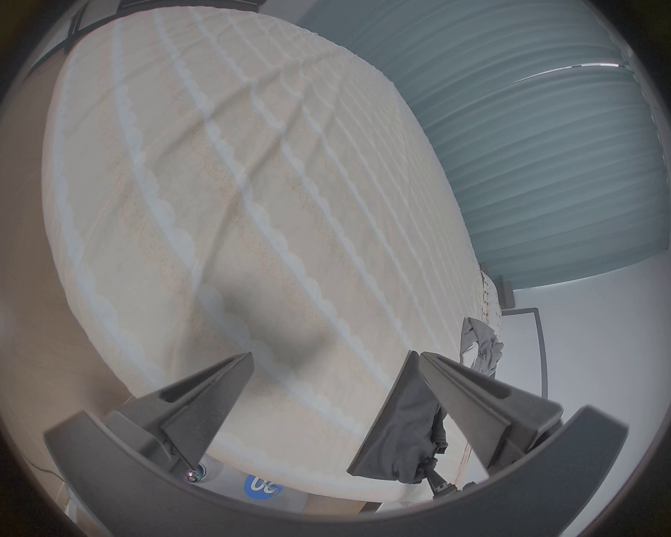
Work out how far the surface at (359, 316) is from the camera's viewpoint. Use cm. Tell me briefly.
21.4 centimetres from the camera.
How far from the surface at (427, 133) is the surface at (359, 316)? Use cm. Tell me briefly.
roughly 154.3 centimetres
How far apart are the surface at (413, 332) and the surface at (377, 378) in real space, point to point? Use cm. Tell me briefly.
Looks like 11.7 centimetres.
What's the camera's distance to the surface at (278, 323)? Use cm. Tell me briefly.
That's 14.8 centimetres.
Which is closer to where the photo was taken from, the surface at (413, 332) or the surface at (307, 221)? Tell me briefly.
It's the surface at (307, 221).
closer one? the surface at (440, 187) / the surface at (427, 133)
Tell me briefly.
I'd say the surface at (440, 187).
